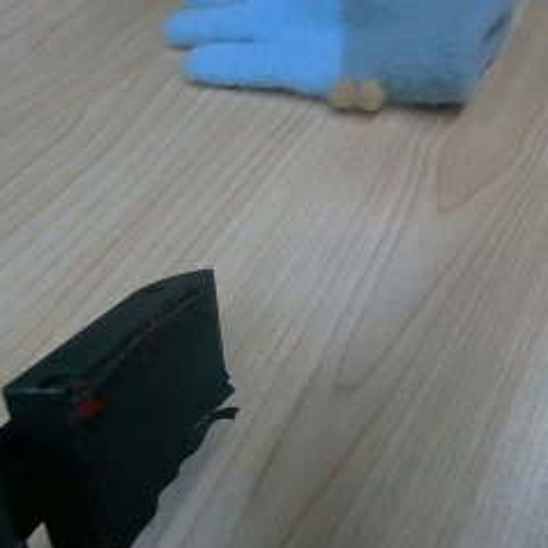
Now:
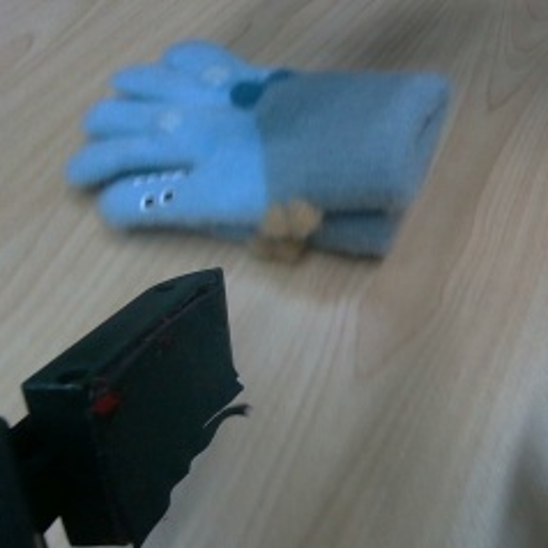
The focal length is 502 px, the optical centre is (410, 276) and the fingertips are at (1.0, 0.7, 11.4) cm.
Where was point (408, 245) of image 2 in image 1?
[486, 104]
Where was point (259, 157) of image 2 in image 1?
[338, 35]
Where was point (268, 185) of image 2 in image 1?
[343, 60]
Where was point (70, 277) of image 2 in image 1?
[159, 124]
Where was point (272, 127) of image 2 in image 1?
[354, 12]
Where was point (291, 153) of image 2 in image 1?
[367, 36]
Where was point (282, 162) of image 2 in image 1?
[357, 43]
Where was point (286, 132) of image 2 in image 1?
[365, 17]
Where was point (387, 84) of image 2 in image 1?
out of view
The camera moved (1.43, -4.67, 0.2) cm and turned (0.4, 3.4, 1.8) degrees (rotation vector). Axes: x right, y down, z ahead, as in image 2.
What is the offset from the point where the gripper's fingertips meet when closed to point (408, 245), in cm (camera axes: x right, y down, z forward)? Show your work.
In image 1: (486, 104)
Lens distortion: small
Without the rotation = (486, 104) rotated by (-0.4, -3.4, -1.8) degrees = (450, 107)
Parallax in y = 107 - 245 = -138 px
Pixels from centre = 107 - 276 = -169 px
Depth = (focal length * move down - pixels from centre * move ahead) / parallax = (502 * (-4.67) - (-169) * 0.2) / (-138) = (-2344.34 - (-33.8)) / (-138) = -2310.54 / (-138) = 16.7 cm
Right of the camera = (x - centre x) * depth / focal length = (408 - 410) * 16.7 / 502 = -0.1 cm
Down from the camera = (y - centre y) * depth / focal length = (245 - 276) * 16.7 / 502 = -1.0 cm
From the fingertips = (right, down, depth) - fingertips = (-0.1, -1.0, 16.7) - (1.0, 0.7, 11.4) = (-1.1, -1.7, 5.3) cm
Between the fingers? no
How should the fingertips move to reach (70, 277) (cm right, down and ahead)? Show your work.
In image 1: (159, 124)
Lens distortion: small
Without the rotation = (159, 124) rotated by (-0.4, -3.4, -1.8) degrees = (116, 132)
Parallax in y = 132 - 277 = -145 px
Pixels from centre = 132 - 276 = -144 px
Depth = (focal length * move down - pixels from centre * move ahead) / parallax = (502 * (-4.67) - (-144) * 0.2) / (-145) = (-2344.34 - (-28.8)) / (-145) = -2315.54 / (-145) = 16.0 cm
Right of the camera = (x - centre x) * depth / focal length = (70 - 410) * 16.0 / 502 = -10.8 cm
Down from the camera = (y - centre y) * depth / focal length = (277 - 276) * 16.0 / 502 = 0.0 cm
From the fingertips = (right, down, depth) - fingertips = (-10.8, 0.0, 16.0) - (1.0, 0.7, 11.4) = (-11.8, -0.7, 4.6) cm
Between the fingers? no
